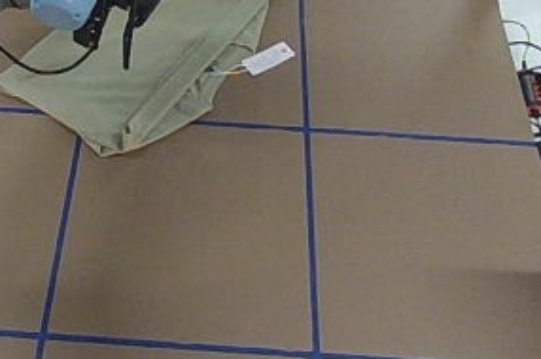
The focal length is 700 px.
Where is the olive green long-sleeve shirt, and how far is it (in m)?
(209, 23), 1.363 m
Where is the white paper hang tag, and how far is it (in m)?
(269, 57), 1.329 m
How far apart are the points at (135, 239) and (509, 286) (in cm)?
57.9
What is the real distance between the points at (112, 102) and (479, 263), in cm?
66.4
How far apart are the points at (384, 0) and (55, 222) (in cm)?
80.1
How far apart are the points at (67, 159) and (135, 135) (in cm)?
12.4
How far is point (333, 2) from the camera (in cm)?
142.0
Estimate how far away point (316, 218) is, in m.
1.132
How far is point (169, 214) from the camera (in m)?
1.134
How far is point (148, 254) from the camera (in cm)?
109.4
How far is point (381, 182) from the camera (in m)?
1.176
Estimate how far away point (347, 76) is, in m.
1.305
